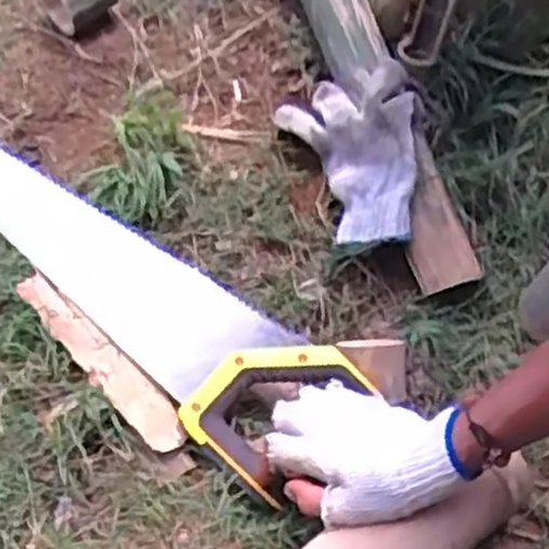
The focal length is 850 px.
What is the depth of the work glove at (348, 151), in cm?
78.8
